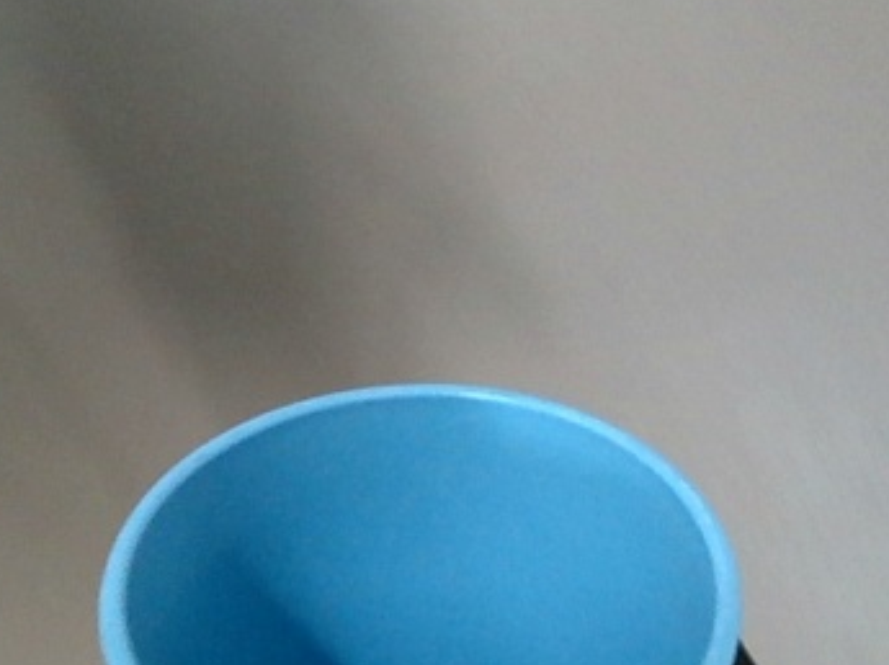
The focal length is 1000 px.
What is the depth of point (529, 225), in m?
0.354
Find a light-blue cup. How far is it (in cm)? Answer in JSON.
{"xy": [421, 625], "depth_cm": 16.4}
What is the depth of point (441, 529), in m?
0.159
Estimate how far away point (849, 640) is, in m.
0.355
